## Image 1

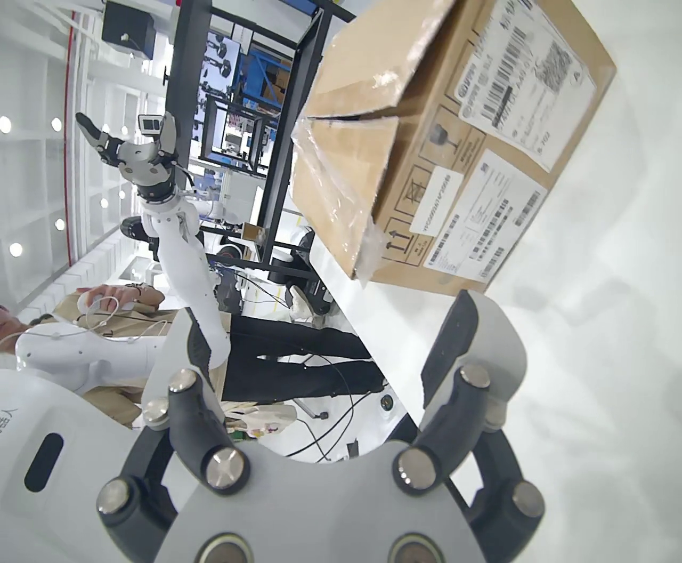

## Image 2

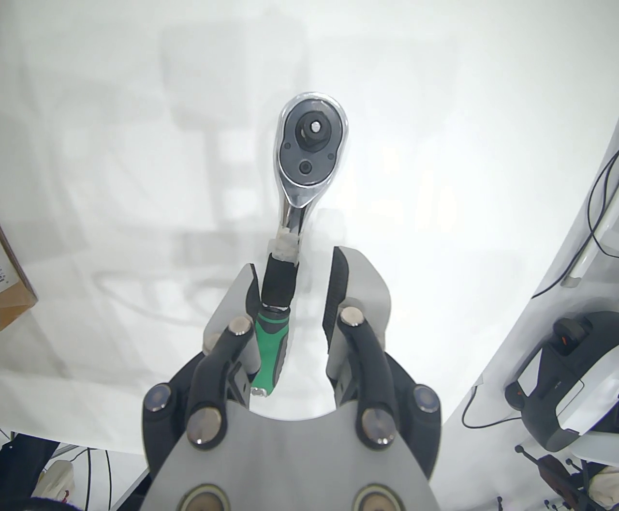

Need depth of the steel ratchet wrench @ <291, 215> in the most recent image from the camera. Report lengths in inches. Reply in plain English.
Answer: Its depth is about 4.7 in.
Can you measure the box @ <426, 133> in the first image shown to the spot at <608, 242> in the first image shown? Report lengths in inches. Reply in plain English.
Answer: Roughly 6.7 in.
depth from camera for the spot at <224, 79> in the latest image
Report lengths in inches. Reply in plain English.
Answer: About 4.2 in.
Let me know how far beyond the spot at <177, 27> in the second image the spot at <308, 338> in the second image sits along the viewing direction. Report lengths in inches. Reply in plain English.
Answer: About 3.6 in further away.
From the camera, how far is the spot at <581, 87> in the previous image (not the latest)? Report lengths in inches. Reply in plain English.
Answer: Close to 6.9 in.
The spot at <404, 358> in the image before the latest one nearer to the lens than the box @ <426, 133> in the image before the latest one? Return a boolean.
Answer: False
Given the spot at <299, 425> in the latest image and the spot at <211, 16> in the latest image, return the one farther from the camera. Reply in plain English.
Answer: The spot at <211, 16> in the latest image sits farther back.
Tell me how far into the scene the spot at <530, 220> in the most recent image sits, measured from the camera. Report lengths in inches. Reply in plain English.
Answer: Looks like 5.6 in.
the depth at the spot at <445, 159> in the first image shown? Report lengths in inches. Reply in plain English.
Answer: About 6.9 in from the camera.
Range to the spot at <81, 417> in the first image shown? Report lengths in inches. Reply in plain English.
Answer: About 12.6 in from the camera.
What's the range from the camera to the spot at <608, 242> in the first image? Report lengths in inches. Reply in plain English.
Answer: Roughly 7.3 in from the viewpoint.
